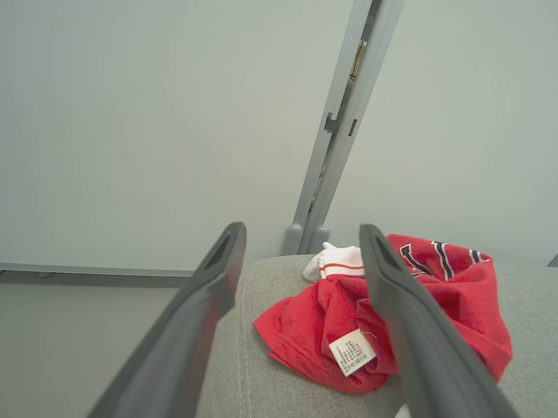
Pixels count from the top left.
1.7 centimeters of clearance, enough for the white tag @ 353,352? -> No
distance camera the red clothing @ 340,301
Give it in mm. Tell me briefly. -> Along the camera's viewing axis, the red clothing @ 340,301 is 255 millimeters out.
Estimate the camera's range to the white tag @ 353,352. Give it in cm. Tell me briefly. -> The distance between the lens and the white tag @ 353,352 is 22.0 centimeters.
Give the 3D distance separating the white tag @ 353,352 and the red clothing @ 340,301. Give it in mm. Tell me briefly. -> Between the white tag @ 353,352 and the red clothing @ 340,301, the distance is 46 millimeters.
